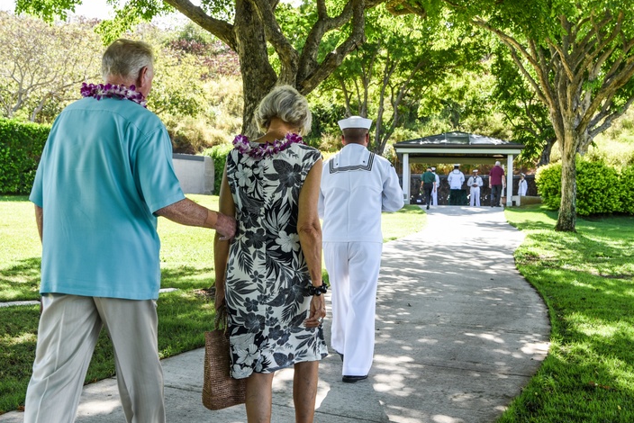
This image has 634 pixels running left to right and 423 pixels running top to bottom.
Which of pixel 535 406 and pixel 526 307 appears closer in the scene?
pixel 535 406

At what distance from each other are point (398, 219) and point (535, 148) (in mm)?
17150

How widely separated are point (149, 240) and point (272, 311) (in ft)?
2.10

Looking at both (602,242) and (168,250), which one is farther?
(602,242)

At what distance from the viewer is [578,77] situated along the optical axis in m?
17.4

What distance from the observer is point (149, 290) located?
2997 mm

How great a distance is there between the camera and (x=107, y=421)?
13.3ft

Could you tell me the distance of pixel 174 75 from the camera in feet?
114

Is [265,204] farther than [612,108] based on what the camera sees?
No

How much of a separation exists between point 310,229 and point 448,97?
29.6 metres

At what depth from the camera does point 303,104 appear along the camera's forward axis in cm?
321

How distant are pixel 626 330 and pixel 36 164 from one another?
21644 mm

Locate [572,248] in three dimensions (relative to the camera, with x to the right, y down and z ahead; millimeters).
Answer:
(5469, 799, 14069)

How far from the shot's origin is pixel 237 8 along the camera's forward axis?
848cm

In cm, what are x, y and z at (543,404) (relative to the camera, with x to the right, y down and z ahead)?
(153, 130, 440)

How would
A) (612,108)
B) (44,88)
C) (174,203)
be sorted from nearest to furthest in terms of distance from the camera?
(174,203), (612,108), (44,88)

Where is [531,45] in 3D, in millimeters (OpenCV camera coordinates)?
(5650, -4366, 17498)

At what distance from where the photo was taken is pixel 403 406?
4.46 meters

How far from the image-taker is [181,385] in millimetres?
4822

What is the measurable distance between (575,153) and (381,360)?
14041 mm

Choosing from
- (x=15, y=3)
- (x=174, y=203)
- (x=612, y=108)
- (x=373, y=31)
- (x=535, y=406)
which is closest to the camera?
(x=174, y=203)

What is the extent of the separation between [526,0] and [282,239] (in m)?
9.41

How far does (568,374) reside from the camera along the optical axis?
5097 mm
